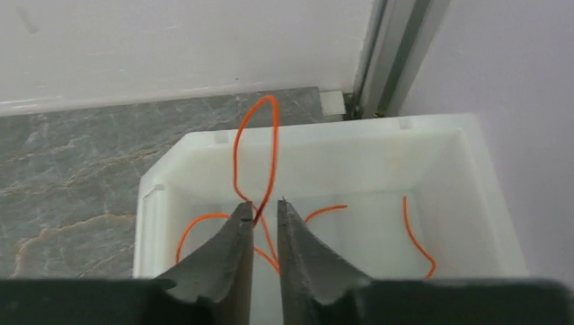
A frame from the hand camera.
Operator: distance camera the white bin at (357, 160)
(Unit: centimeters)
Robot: 21.0 cm.
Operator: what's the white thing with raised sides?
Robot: an open bin
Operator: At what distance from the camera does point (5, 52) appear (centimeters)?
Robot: 23.7 cm.
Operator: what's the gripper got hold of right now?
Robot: a thin orange strand
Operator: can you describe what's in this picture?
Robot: a dark gripper holds a looped orange strand over a white bin with more orange strands in it, on a grey marbled surface.
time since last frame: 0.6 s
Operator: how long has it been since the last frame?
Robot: 0.6 s
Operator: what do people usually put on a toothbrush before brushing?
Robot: toothpaste
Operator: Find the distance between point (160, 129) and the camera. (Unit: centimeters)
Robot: 27.9 cm.
